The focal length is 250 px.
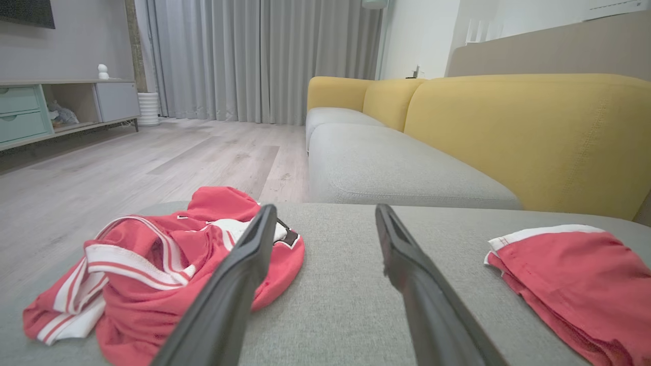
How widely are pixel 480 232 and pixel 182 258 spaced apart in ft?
1.314

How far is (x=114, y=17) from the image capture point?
241.4cm

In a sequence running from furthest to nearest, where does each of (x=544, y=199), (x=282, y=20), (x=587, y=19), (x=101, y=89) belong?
(x=282, y=20) > (x=101, y=89) > (x=587, y=19) > (x=544, y=199)

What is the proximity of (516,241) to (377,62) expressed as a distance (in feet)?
12.050

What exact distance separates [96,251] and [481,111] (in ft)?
3.717

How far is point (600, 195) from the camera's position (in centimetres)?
61.4

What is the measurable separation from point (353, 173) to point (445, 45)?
1638mm

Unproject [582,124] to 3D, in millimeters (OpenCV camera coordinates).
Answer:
(636, -171, 585)

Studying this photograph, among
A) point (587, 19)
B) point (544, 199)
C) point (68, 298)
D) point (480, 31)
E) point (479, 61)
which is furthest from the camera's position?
point (480, 31)

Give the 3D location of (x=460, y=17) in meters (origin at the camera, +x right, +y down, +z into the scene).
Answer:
(0.891, -1.169, 1.596)

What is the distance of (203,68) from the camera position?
3.280 metres

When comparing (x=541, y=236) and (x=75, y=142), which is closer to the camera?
(x=541, y=236)

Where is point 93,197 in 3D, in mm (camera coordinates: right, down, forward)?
(-1147, 18, 1184)

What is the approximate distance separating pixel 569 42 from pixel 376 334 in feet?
4.389

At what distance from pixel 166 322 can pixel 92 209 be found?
1.303m

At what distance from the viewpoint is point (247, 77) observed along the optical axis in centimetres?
337.3

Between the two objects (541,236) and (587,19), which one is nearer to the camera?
(541,236)

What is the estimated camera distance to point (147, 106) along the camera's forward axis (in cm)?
269.7

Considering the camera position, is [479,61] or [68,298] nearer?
[68,298]

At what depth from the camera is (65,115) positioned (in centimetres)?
182.7

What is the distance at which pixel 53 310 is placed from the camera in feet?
0.633

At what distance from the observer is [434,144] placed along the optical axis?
126.2 centimetres

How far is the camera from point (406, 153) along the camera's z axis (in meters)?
0.909
